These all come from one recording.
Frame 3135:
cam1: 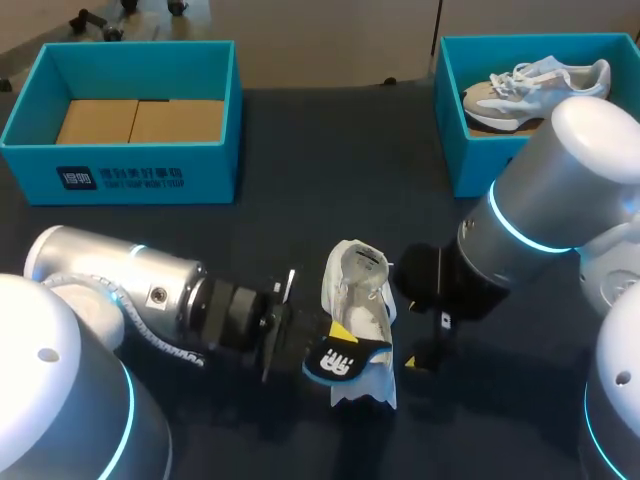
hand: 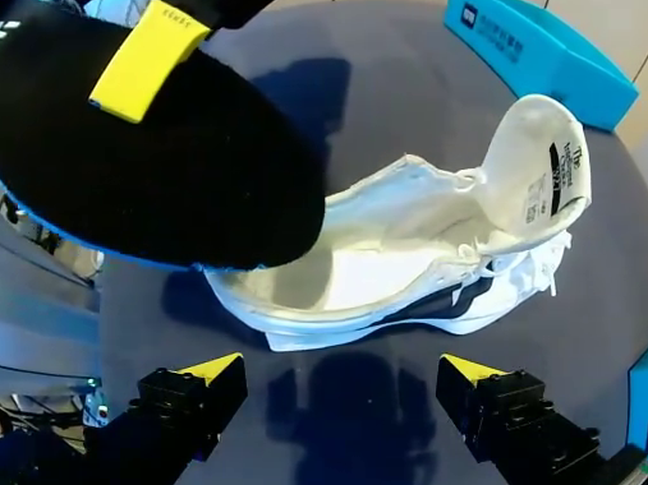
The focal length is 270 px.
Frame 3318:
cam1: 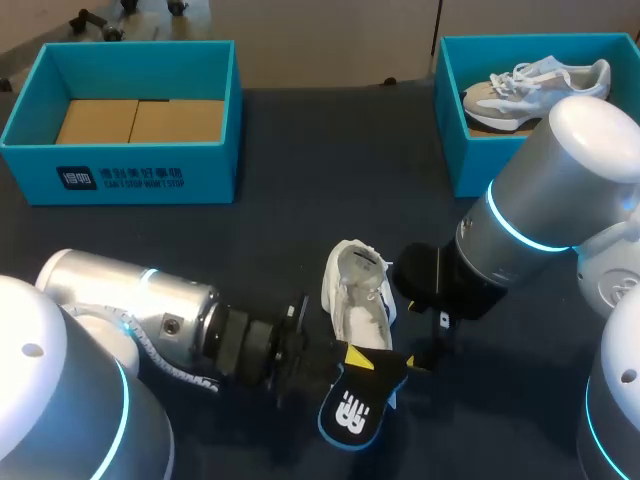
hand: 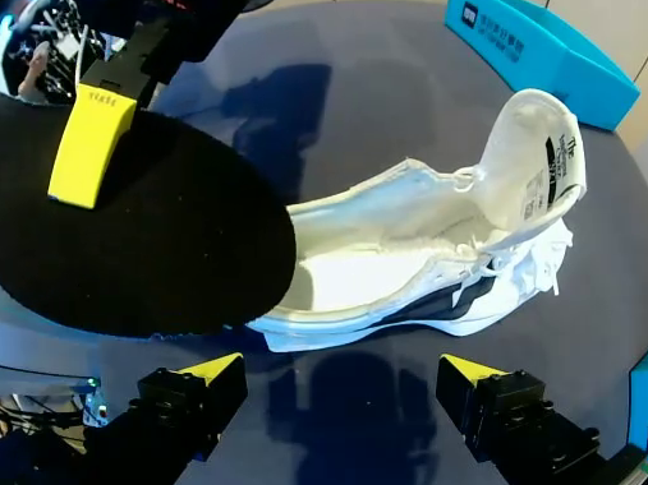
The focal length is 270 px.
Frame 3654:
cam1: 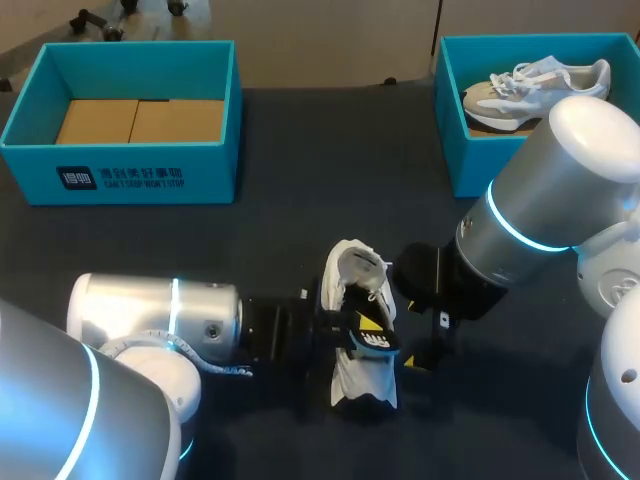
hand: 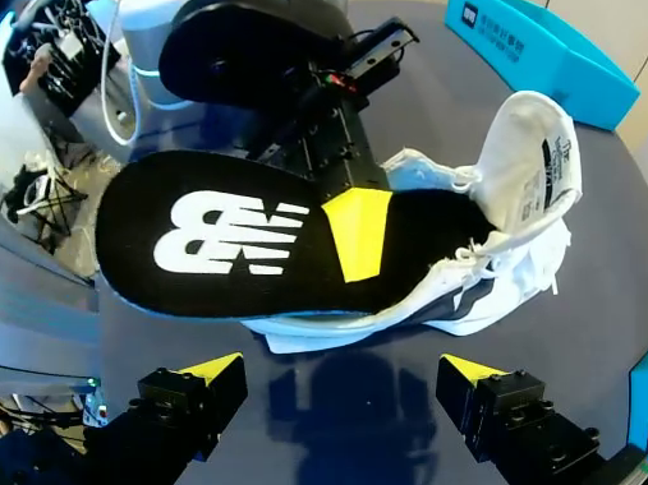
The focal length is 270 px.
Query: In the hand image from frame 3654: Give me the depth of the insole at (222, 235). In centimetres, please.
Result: 8.6
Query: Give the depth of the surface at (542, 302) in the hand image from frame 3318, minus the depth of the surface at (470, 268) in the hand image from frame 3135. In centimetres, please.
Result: 7.6
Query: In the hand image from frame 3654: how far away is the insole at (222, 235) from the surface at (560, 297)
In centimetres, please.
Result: 30.0
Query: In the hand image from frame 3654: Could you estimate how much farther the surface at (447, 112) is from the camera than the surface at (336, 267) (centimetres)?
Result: 18.9
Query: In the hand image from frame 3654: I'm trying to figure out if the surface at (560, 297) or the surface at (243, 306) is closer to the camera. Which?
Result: surface at (243, 306)
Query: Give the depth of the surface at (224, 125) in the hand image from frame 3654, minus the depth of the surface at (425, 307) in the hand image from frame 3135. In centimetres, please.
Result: 17.7
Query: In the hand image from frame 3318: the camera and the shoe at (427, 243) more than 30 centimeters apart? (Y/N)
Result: N
